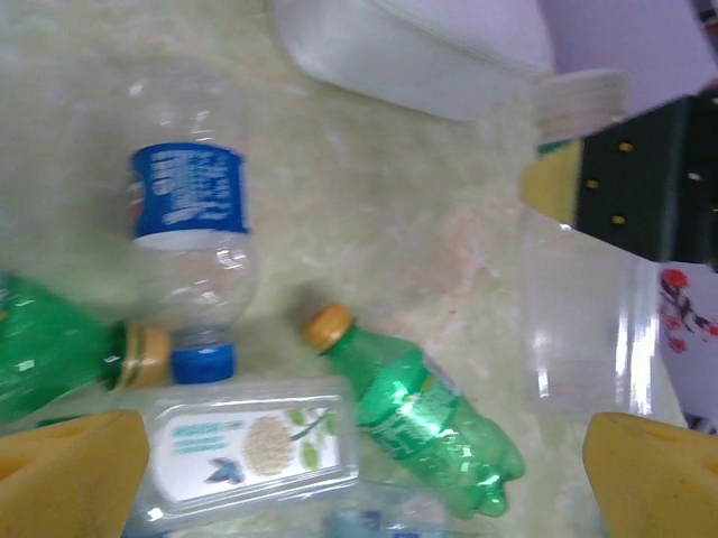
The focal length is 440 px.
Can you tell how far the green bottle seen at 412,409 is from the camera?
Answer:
245 millimetres
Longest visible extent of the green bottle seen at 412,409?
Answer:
161 millimetres
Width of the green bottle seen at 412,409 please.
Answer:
55 millimetres
